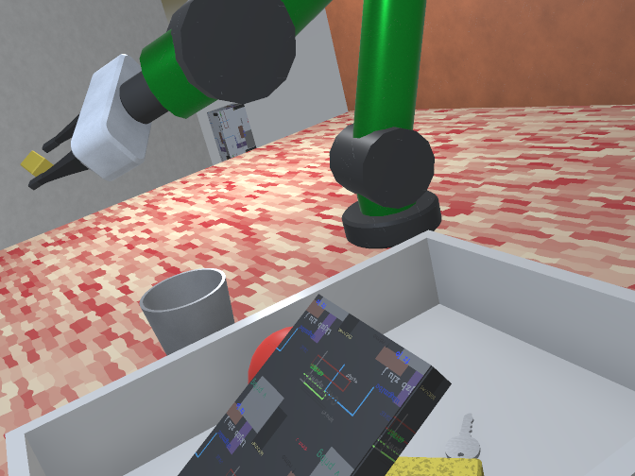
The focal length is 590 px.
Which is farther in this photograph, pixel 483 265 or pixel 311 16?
pixel 311 16

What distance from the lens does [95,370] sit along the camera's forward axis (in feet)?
2.08

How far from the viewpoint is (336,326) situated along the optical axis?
0.39 m

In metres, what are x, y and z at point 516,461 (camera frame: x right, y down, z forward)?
(0.127, 0.143, 0.388)

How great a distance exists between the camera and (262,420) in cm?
37.8

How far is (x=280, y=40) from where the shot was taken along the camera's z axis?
1.628ft

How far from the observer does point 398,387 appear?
0.33 metres

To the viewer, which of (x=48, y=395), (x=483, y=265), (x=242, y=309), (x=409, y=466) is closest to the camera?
(x=409, y=466)

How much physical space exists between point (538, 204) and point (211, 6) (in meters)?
0.49

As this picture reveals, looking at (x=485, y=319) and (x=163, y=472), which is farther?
(x=485, y=319)

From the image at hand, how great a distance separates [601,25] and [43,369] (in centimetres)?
103.3

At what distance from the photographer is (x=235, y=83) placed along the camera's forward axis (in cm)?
49.2

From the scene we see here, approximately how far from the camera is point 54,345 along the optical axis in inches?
28.37

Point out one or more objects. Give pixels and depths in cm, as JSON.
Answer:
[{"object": "key", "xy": [463, 442], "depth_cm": 40.9}, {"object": "block", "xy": [36, 163], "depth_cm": 60.7}]

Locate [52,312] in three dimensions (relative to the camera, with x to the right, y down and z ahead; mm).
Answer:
(-376, 105, 823)

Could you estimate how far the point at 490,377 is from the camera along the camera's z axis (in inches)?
18.51

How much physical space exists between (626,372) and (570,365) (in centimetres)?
4.6

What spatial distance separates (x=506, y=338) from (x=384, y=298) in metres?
0.11
